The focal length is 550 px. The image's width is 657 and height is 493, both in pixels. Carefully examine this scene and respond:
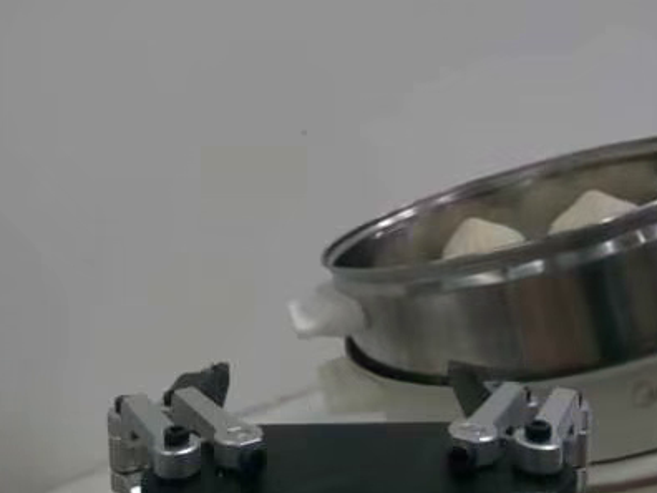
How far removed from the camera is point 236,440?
6.21 inches

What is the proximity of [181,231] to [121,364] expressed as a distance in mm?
188

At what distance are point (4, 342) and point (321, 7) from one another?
575mm

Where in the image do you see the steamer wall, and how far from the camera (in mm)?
[573, 289], 276 mm

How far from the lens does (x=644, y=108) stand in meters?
0.735

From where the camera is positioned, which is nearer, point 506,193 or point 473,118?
point 506,193

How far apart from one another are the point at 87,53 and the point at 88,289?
0.942 ft

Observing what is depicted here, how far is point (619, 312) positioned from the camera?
0.906 ft

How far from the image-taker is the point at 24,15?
63.1 cm

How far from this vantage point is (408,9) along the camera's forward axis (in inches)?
27.08

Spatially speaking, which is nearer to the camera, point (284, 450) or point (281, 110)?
point (284, 450)

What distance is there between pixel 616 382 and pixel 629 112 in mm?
569

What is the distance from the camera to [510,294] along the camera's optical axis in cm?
28.4

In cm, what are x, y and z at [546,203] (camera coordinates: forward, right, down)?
(51.2, 20.0, -4.0)

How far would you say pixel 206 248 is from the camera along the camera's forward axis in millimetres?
691

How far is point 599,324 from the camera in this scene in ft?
0.911

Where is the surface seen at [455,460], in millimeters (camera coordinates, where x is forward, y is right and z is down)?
(155, 36, 60)
